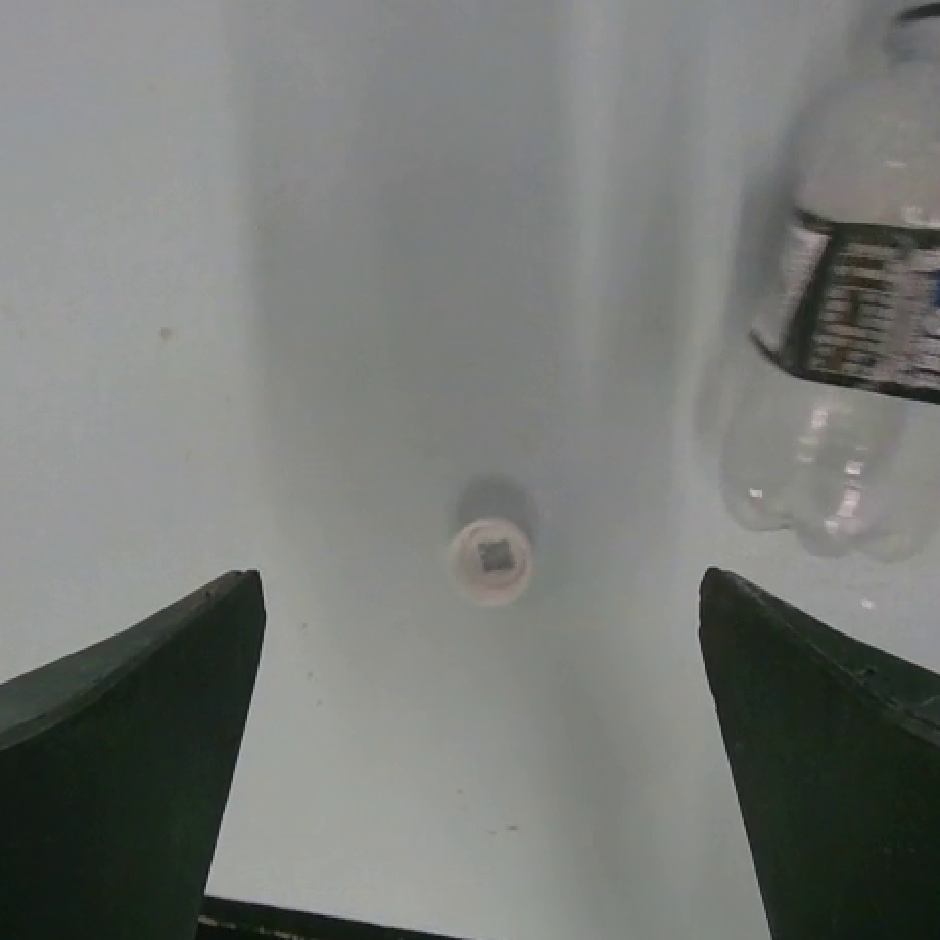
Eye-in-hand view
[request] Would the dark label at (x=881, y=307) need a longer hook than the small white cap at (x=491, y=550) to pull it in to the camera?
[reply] no
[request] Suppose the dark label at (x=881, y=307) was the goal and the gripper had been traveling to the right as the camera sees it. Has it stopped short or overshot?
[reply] stopped short
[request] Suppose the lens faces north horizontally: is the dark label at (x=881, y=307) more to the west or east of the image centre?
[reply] east
